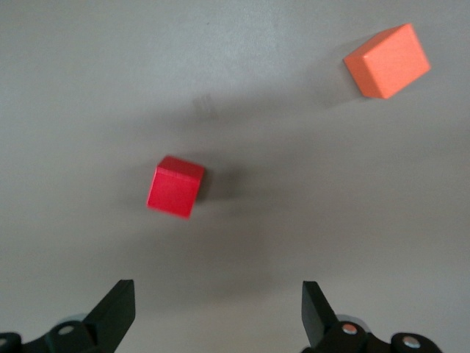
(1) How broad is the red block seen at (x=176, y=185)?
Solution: 5 cm
